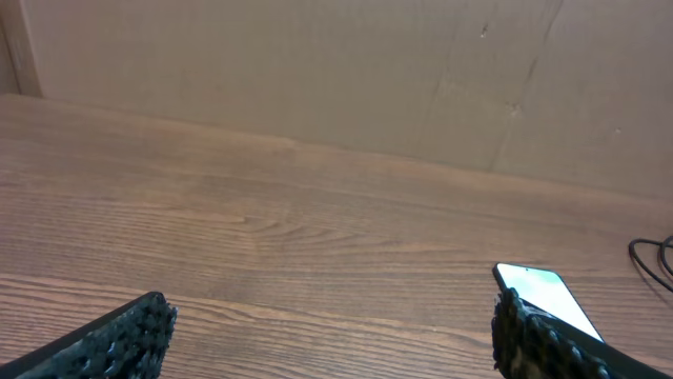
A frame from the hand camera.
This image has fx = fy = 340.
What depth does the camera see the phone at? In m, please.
roughly 0.36 meters

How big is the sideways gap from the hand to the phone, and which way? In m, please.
right by 0.22 meters

